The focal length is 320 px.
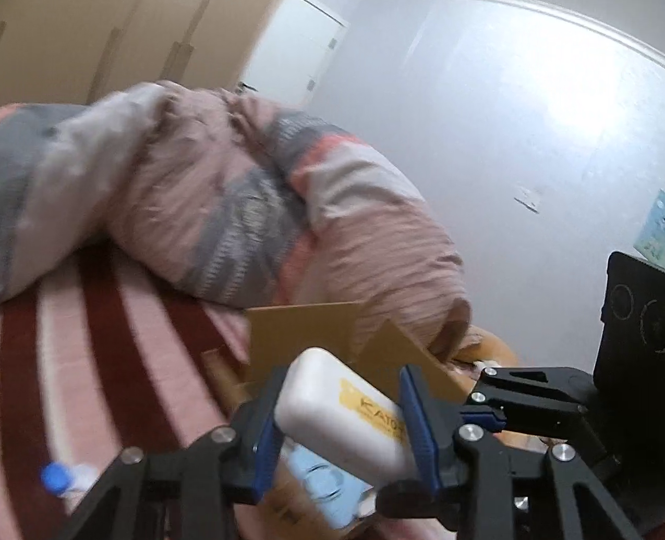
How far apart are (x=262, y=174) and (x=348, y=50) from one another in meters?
2.653

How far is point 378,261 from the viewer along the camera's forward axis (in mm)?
412

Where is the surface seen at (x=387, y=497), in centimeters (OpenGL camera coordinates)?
(1.7, -7.3, -8.3)

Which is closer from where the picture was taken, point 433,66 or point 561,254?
point 561,254

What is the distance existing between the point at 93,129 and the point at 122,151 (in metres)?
0.061

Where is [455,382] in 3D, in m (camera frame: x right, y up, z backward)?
(0.118, -0.107, -0.279)

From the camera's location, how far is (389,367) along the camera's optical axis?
325 mm

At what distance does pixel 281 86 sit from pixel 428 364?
2866 mm

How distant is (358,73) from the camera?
7.877 ft

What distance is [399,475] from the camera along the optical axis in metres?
0.086

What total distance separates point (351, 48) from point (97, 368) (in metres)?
3.058

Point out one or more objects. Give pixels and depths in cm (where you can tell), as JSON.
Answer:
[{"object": "striped blanket", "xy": [87, 381], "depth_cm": 28.7}, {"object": "blue-capped container", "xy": [56, 475]}]

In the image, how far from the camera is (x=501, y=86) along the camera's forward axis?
1.669m

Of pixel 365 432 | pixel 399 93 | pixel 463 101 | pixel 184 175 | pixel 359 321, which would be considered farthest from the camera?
pixel 399 93

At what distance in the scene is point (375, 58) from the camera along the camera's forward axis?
227.7 cm

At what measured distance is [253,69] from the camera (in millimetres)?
2214

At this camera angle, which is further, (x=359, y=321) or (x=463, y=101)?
(x=463, y=101)

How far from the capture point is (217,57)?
159.4cm
